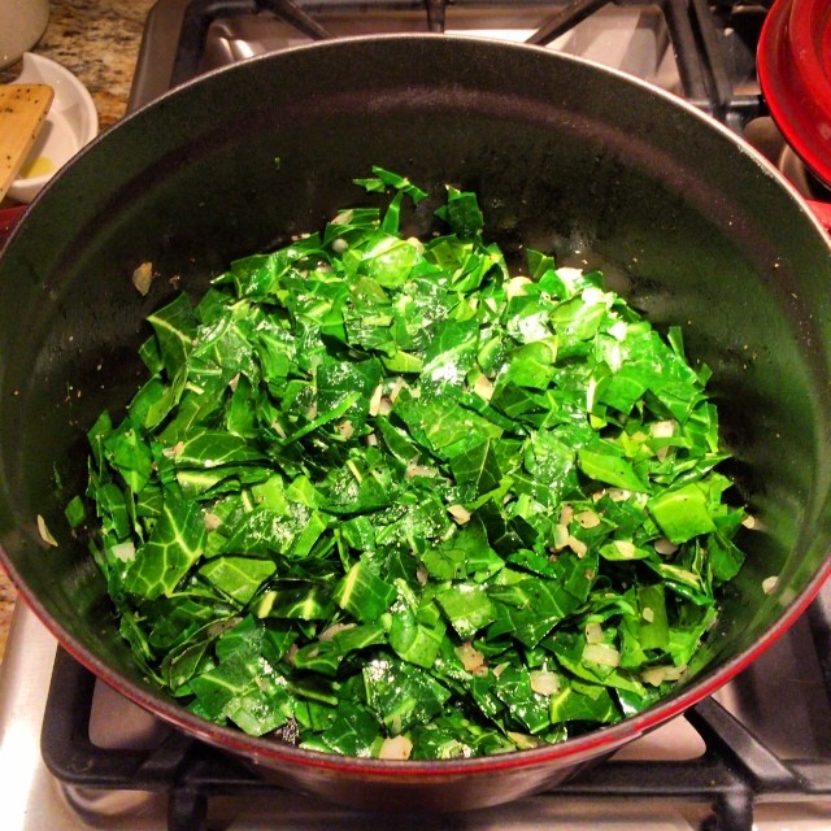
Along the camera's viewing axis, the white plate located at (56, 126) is 0.56m out.
